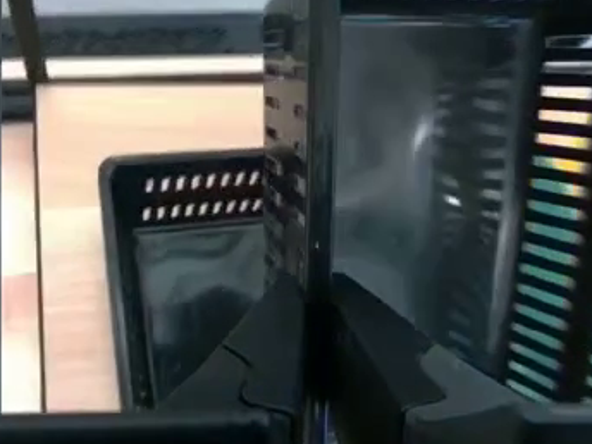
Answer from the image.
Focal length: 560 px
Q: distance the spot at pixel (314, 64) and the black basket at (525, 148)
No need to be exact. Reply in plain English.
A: The 3D distance between the spot at pixel (314, 64) and the black basket at (525, 148) comes to 11 centimeters.
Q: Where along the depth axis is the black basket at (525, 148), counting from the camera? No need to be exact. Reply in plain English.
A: The camera is separated from the black basket at (525, 148) by 17 centimeters.
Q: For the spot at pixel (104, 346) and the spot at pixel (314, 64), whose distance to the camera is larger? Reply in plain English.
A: When the spot at pixel (104, 346) and the spot at pixel (314, 64) are compared by camera distance, the farther is the spot at pixel (104, 346).
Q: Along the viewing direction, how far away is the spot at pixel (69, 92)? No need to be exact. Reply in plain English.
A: The spot at pixel (69, 92) appears at a camera distance of 30 centimeters.
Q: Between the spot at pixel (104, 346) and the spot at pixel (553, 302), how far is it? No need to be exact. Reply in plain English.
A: The real-world distance between the spot at pixel (553, 302) and the spot at pixel (104, 346) is approximately 19 centimeters.
